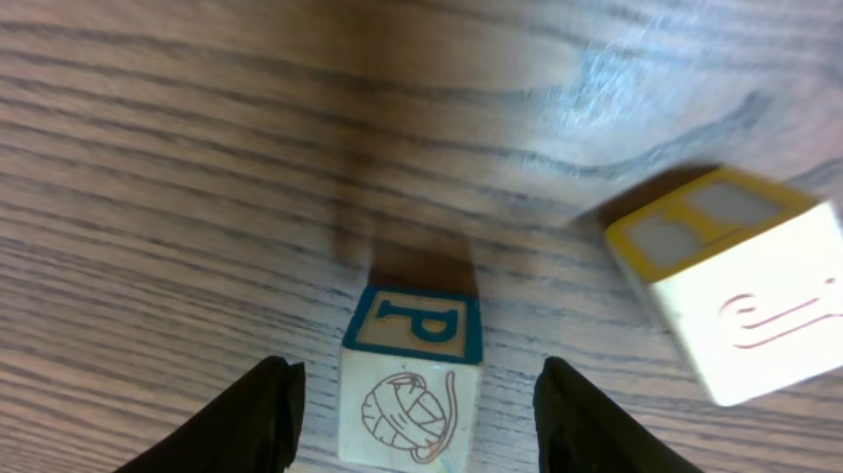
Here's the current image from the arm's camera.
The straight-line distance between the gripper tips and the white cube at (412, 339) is 1.0 cm.
